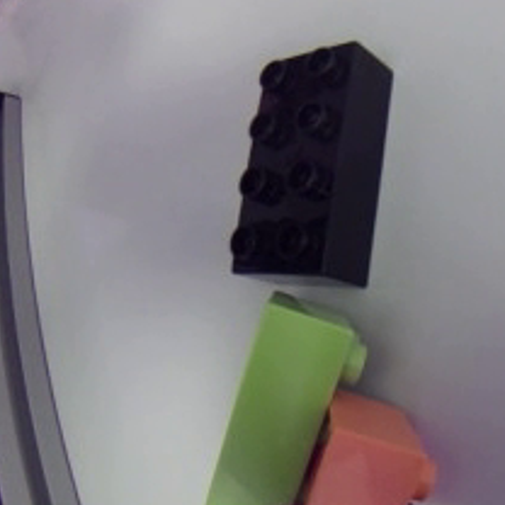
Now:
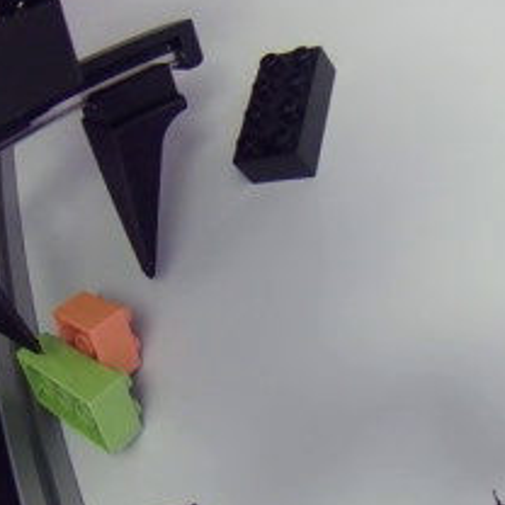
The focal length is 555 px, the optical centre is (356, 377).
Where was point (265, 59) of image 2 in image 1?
[268, 73]
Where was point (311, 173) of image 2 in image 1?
[360, 283]
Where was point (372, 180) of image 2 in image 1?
[458, 313]
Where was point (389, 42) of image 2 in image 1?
[480, 16]
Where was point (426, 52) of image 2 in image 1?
out of view
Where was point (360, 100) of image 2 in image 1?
[436, 137]
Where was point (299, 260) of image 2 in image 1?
hidden
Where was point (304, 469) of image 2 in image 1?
out of view
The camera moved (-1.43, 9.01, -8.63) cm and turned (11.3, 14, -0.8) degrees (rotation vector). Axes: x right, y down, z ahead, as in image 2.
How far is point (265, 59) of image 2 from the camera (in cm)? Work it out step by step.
In image 1: (268, 73)
Lens distortion: too large to triangulate
Depth by eye ≈ 22.1 cm
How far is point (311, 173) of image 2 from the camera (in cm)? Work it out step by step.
In image 1: (360, 283)
Lens distortion: too large to triangulate
Depth by eye ≈ 22.3 cm
